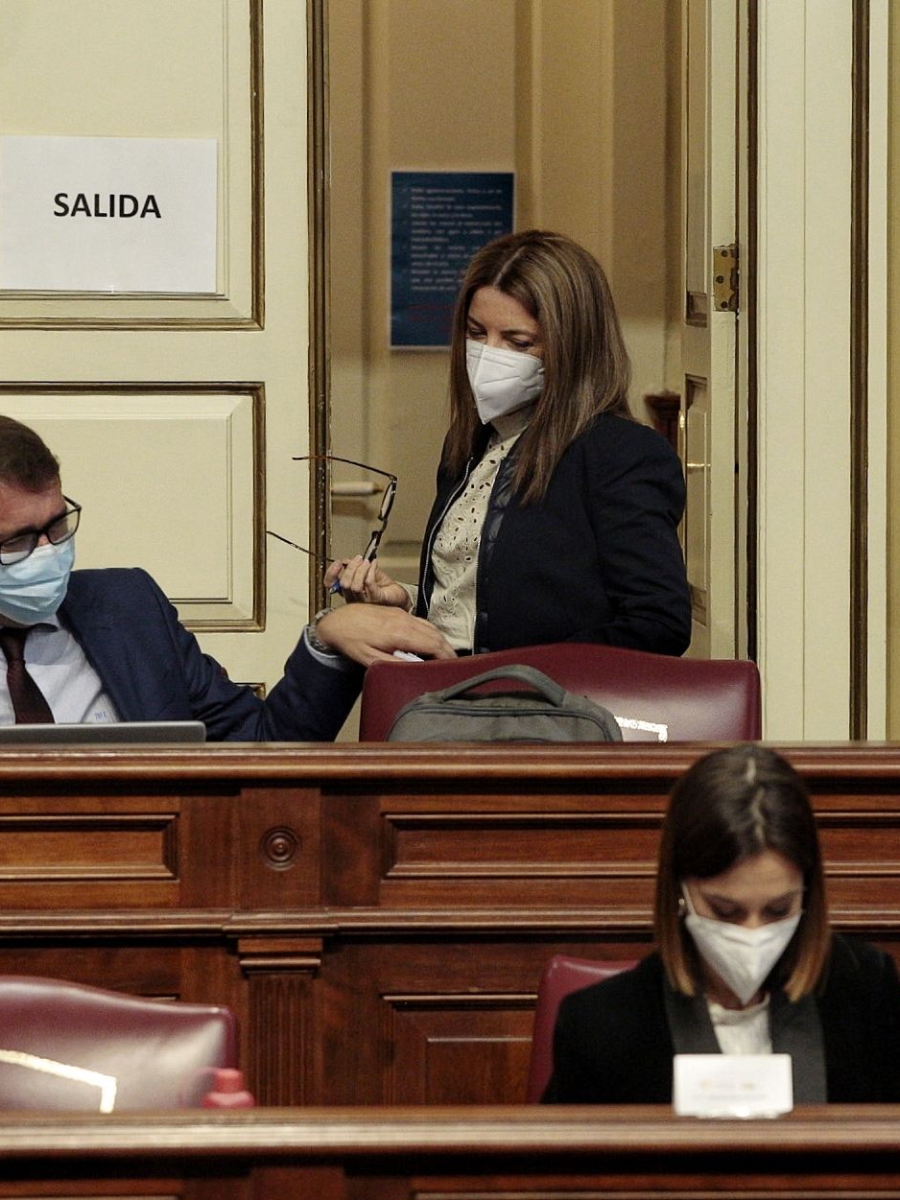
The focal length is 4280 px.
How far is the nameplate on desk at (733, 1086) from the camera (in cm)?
328.1
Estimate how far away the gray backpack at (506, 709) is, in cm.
593.0
